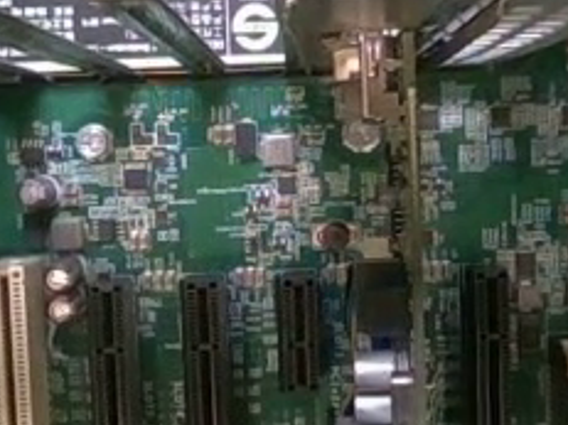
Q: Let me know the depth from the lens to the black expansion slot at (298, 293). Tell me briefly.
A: Around 211 mm.
